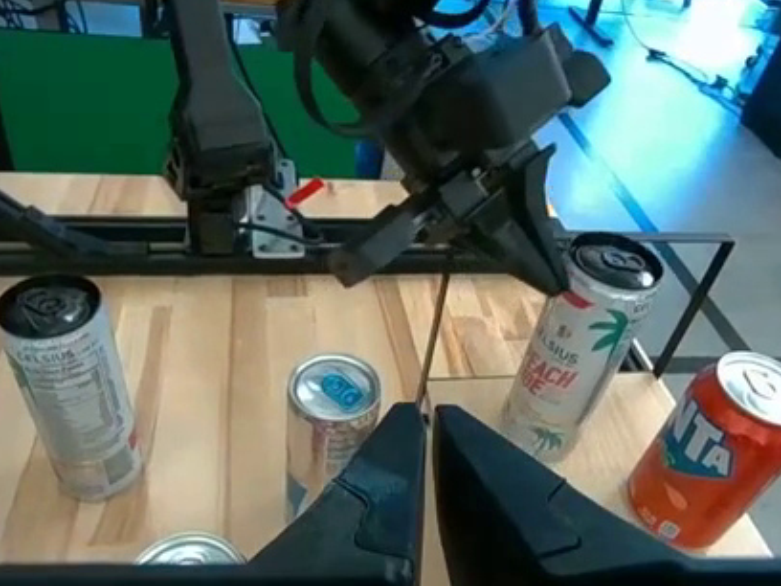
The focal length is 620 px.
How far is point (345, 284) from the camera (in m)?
0.324
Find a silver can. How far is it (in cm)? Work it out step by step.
Position in the image: (590, 318)
Opposite edges: (536, 328), (619, 364)
Size in the image = √((619 - 536)² + (364 - 328)²) = 90 px
Real size ≈ 5.4 cm
Distance from the camera = focal length · real size / size in the image = 620 · 5.4 / 90 = 37.2 cm
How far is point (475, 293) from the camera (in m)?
0.642
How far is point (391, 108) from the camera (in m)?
0.309
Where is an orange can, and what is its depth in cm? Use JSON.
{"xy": [736, 433], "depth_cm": 32.8}
